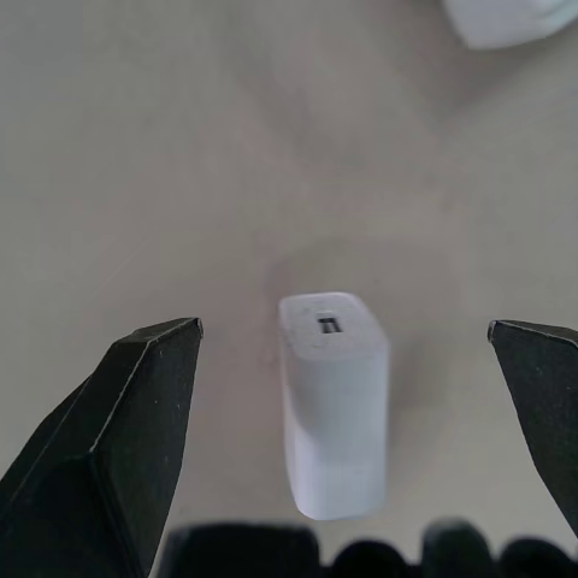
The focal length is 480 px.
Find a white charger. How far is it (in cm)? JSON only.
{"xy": [336, 417], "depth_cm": 10.6}
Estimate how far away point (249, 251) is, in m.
0.127
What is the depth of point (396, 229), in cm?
13.2
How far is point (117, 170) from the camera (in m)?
0.115
